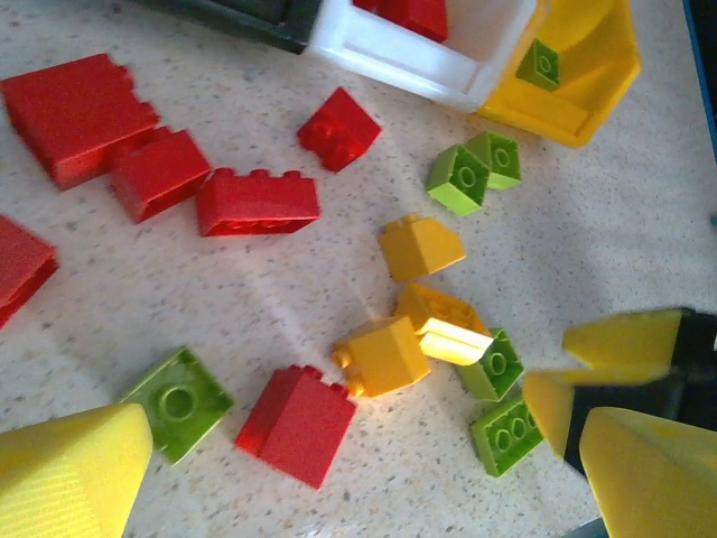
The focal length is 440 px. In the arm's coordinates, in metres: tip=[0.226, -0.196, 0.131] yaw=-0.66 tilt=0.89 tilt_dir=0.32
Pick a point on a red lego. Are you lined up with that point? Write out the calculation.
Red lego: at (295, 428)
Spot straight below the gripper: (226, 401)
Error right in the picture ≈ 0.026 m
Error up in the picture ≈ -0.011 m
Picture right, in the arm's axes = (cos(yaw), sin(yaw)) = (cos(-0.66), sin(-0.66)) = (0.790, -0.613)
Picture up, in the arm's axes = (-sin(yaw), cos(yaw)) = (0.613, 0.790)
Move = error right × picture right + error up × picture up = 0.026 × (0.790, -0.613) + (-0.011) × (0.613, 0.790) = (0.014, -0.025) m
Target = tip + move = (0.226, -0.196) + (0.014, -0.025) = (0.240, -0.221) m
Distance to move = √(0.014² + (-0.025)²) = 0.029 m
Lined up (within 0.02 m)? 0.029 ≥ 0.02, so no
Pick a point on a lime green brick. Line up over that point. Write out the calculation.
Lime green brick: at (456, 184)
Spot straight below the gripper: (226, 401)
Error right in the picture ≈ 0.135 m
Error up in the picture ≈ 0.126 m
Picture right, in the arm's axes = (cos(yaw), sin(yaw)) = (cos(-0.66), sin(-0.66)) = (0.790, -0.613)
Picture up, in the arm's axes = (-sin(yaw), cos(yaw)) = (0.613, 0.790)
Move = error right × picture right + error up × picture up = 0.135 × (0.790, -0.613) + 0.126 × (0.613, 0.790) = (0.184, 0.017) m
Target = tip + move = (0.226, -0.196) + (0.184, 0.017) = (0.410, -0.179) m
Distance to move = √(0.184² + 0.017²) = 0.185 m
Lined up before moving (within 0.02 m)? 0.185 ≥ 0.02, so no
